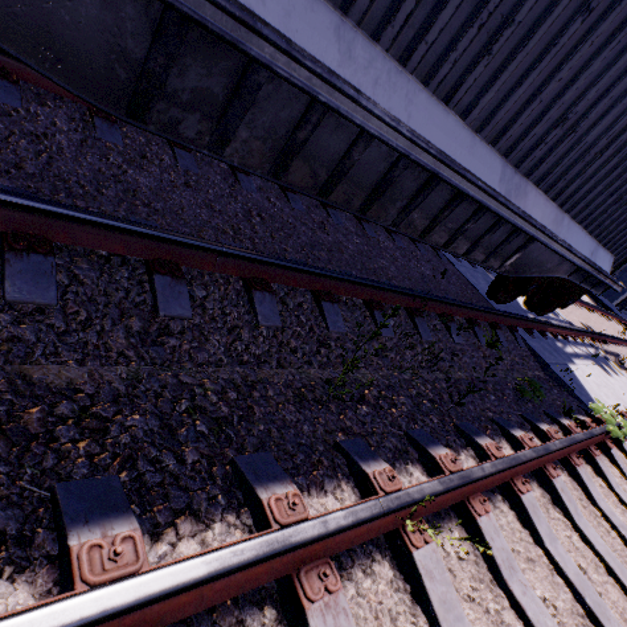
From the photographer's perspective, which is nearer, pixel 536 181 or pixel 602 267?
pixel 536 181

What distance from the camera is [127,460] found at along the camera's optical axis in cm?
176

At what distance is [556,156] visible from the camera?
4383mm

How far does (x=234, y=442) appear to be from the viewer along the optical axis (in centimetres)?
216

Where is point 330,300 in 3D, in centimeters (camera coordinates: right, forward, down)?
(14, 381, -11)

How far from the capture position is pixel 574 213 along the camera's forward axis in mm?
5518

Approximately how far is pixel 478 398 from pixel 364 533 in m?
2.92

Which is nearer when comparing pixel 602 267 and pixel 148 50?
pixel 148 50

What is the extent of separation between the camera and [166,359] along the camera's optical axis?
2372 millimetres

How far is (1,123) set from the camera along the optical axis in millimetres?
2904

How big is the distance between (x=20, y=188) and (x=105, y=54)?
1.10 metres

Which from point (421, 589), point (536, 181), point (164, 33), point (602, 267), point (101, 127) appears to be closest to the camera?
point (164, 33)

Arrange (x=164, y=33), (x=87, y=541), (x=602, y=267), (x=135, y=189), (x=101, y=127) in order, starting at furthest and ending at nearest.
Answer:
1. (x=602, y=267)
2. (x=101, y=127)
3. (x=135, y=189)
4. (x=164, y=33)
5. (x=87, y=541)

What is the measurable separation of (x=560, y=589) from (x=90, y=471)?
123 inches

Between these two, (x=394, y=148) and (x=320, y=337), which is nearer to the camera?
(x=394, y=148)

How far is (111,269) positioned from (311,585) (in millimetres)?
2005

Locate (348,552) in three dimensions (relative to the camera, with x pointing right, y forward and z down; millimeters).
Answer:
(168, 2044, 1177)

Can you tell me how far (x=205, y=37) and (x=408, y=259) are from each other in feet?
16.4

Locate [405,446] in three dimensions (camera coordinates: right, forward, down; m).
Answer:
(0.64, 2.99, 0.95)

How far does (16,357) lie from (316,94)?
2.02 metres

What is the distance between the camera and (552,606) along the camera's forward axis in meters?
2.71

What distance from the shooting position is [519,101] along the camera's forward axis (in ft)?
11.6

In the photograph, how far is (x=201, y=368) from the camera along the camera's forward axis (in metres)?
2.51
